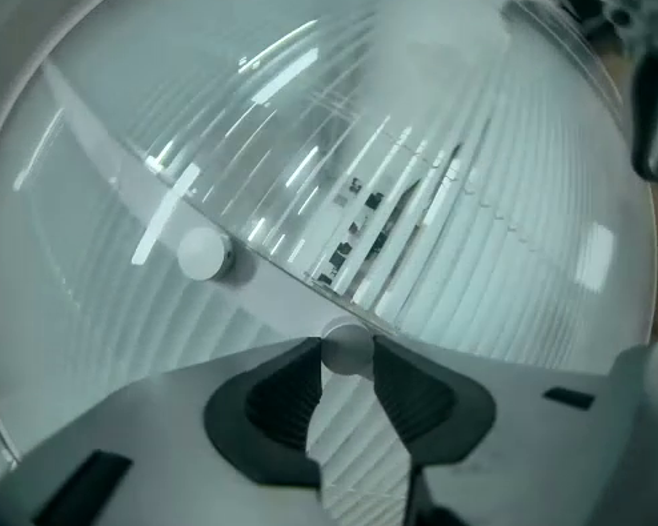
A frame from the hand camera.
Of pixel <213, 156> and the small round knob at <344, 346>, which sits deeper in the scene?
Pixel <213, 156>, it's more distant.
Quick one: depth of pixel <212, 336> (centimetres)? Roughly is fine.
Maybe 15 centimetres.
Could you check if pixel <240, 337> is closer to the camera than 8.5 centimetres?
no
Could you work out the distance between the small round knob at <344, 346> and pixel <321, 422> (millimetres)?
The distance is about 104 millimetres.
